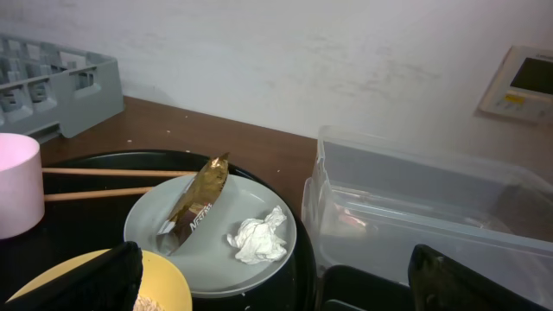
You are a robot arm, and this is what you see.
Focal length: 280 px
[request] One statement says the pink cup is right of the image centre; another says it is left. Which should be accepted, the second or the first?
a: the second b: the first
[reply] a
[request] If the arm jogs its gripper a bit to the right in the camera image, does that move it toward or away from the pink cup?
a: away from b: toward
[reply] a
